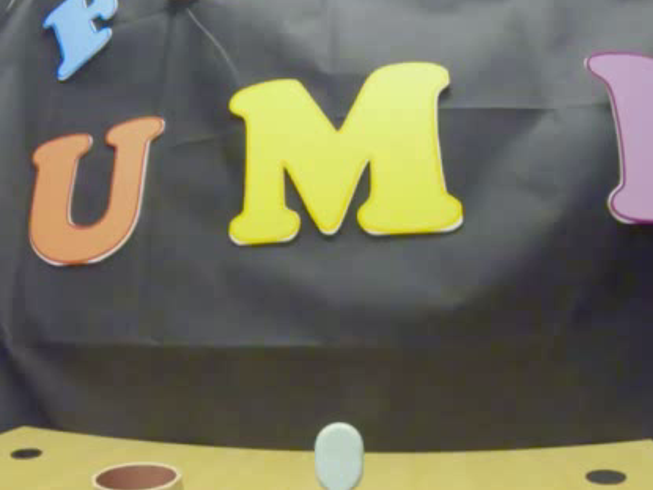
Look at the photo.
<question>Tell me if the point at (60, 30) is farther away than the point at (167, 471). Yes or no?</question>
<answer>yes</answer>
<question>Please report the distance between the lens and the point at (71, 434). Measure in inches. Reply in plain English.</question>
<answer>I'd say 31.7 inches.</answer>
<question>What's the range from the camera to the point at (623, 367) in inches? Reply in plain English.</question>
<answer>24.4 inches, roughly.</answer>
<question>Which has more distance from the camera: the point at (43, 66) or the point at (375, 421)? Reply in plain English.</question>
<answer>Farther: the point at (43, 66)</answer>
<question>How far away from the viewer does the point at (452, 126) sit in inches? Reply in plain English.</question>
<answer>It's roughly 29.3 inches from the lens.</answer>
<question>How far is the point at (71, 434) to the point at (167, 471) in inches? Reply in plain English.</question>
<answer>Roughly 23.5 inches in a straight line.</answer>
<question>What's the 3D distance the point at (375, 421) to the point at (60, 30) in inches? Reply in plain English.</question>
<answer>Straight line: 49.9 inches.</answer>
